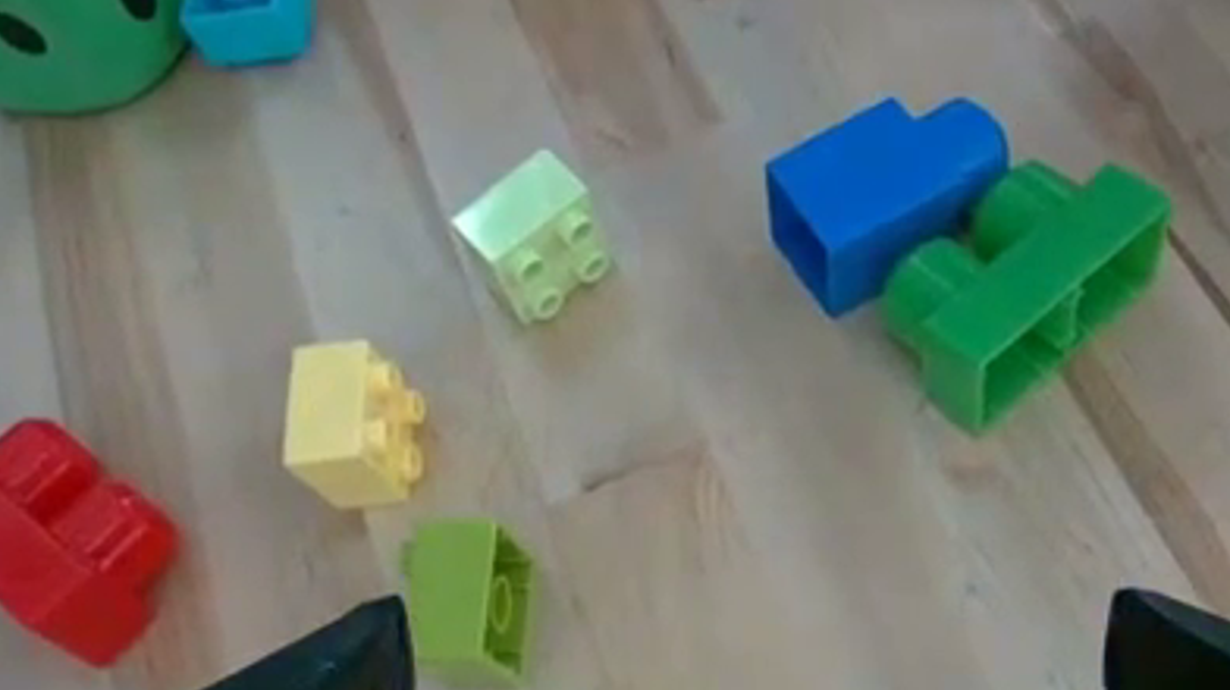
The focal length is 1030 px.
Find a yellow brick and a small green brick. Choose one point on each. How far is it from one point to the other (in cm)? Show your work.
Yellow brick: at (356, 406), depth ~ 24.5 cm
Small green brick: at (528, 230), depth ~ 25.6 cm
Offset across the image ~ 6.0 cm
Depth offset = 25.6 - 24.5 = 1.1 cm
Distance = sqrt(offset across the image**2 + depth offset**2) = sqrt(6.0**2 + 1.1**2) = 6.1 cm
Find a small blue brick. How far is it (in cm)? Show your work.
Pixel: (877, 186)
Opposite edges: (789, 255), (978, 105)
Size in the image = sqrt((978 - 789)**2 + (255 - 105)**2) = 241 px
Actual size ~ 5.9 cm
Distance from the camera = focal length * actual size / size in the image = 1030 * 5.9 / 241 = 25.2 cm
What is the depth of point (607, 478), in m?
0.263
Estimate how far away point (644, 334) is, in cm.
27.7
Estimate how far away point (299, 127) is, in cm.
32.3
